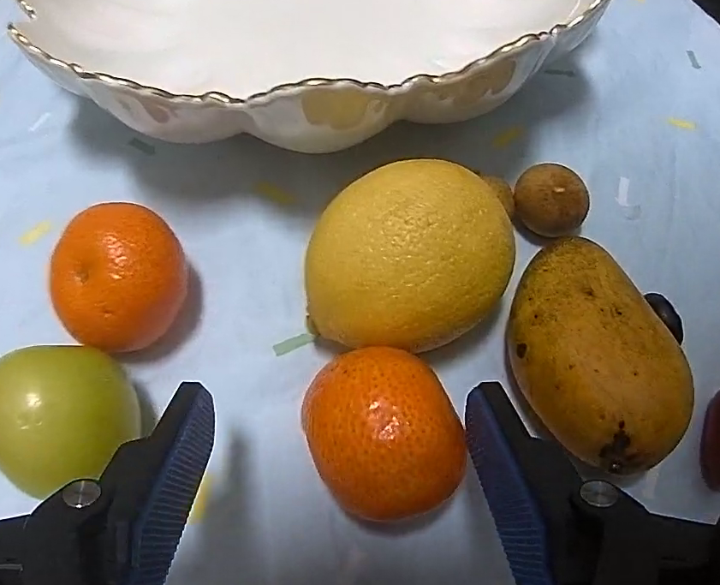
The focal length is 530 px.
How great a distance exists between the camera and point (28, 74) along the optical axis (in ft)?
0.739

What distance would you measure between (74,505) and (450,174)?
0.116 metres

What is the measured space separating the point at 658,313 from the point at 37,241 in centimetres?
22.5

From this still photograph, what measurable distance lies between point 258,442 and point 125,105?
0.107 meters

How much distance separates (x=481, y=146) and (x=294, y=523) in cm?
15.1

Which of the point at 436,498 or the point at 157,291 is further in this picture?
the point at 157,291

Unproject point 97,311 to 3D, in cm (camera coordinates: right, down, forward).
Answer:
(-7.5, 0.6, 13.7)

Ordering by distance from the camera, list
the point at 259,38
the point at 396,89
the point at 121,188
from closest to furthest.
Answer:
the point at 396,89
the point at 121,188
the point at 259,38

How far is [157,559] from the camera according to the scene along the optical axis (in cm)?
7.2

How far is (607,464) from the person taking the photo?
12.3 cm

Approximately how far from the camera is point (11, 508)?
0.132 m

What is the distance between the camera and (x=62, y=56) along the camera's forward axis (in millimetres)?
165

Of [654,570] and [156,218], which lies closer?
[654,570]

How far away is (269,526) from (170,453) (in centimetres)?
6.1

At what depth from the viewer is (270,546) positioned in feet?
0.438

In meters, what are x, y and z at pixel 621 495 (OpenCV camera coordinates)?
(0.043, 0.034, 0.075)

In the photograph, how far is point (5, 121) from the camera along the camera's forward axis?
20.9cm

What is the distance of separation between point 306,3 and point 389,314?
0.642 ft

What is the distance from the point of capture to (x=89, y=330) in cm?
13.9

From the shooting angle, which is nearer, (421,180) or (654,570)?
(654,570)

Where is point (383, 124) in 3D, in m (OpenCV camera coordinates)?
(0.007, -0.051, 0.156)

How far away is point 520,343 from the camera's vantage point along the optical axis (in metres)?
0.142

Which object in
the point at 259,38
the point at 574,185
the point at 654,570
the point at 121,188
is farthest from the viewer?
the point at 259,38
